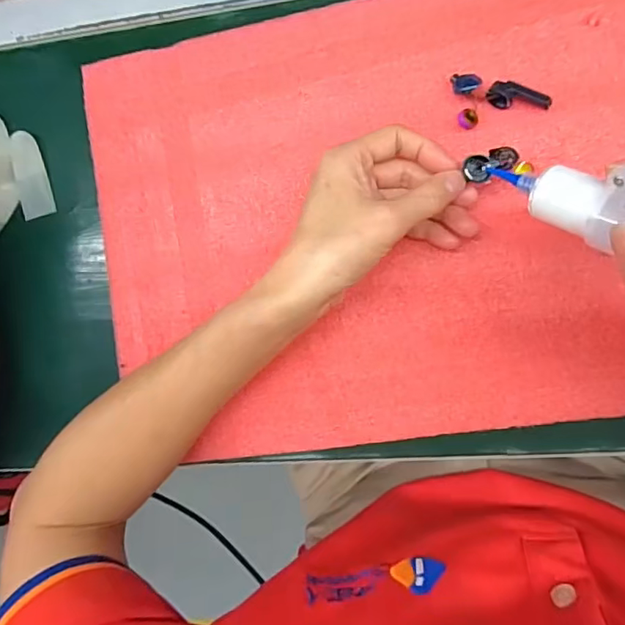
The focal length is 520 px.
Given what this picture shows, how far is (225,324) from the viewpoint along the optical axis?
266mm

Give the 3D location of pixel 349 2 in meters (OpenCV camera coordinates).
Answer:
(0.023, -0.190, 0.301)

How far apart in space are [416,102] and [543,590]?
26.5 cm

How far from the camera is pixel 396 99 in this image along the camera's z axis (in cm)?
30.4

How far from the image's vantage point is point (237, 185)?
0.326m

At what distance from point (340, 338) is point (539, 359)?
11.6cm

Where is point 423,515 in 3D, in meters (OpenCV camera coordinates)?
(0.067, 0.120, 0.325)

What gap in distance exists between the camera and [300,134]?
316 millimetres

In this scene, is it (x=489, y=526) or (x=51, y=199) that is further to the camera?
(x=51, y=199)

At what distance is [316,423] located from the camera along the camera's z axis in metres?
0.327

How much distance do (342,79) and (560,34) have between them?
12.8 centimetres

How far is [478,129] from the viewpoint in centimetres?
29.5

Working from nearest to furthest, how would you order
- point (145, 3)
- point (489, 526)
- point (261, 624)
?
point (261, 624)
point (489, 526)
point (145, 3)

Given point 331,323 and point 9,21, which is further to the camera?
point 9,21

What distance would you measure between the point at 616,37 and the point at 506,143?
83mm

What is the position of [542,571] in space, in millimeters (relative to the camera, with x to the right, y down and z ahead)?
(115, 127, 271)

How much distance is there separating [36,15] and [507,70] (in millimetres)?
321

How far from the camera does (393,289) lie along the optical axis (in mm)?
314

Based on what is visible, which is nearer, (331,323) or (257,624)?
(257,624)

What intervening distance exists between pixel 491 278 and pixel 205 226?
17.9 centimetres

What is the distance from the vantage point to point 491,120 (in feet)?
0.960

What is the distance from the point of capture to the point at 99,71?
1.108 ft

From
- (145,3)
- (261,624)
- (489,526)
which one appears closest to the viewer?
(261,624)
